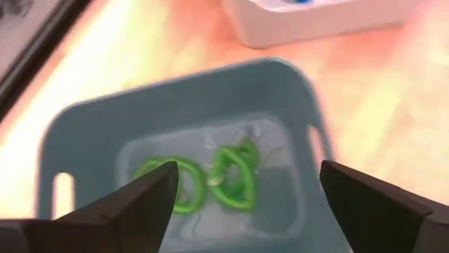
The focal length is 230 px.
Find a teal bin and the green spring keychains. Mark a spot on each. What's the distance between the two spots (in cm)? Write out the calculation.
Teal bin: pixel (83, 133), depth ≈ 19.6 cm
Green spring keychains: pixel (235, 180), depth ≈ 21.1 cm
Difference in the image plane ≈ 14.0 cm
Depth difference = 21.1 - 19.6 = 1.5 cm
Distance = √(difference in the image plane² + depth difference²) = √(14.0² + 1.5²) = 14.1 cm
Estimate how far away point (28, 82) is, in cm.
29.5
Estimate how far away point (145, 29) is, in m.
0.28
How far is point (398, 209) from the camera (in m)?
0.06
